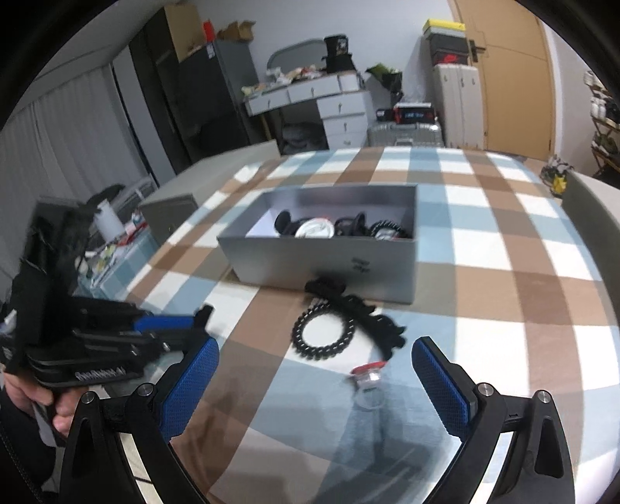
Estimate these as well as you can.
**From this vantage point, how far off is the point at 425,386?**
3.5 in.

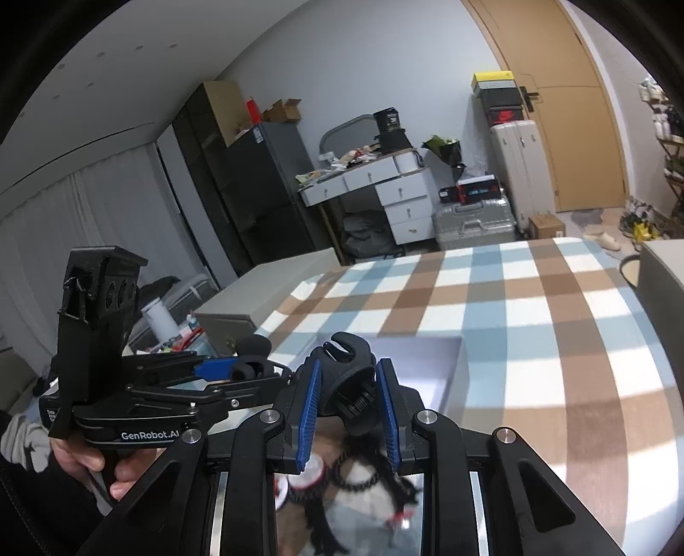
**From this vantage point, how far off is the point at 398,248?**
76.4 in.

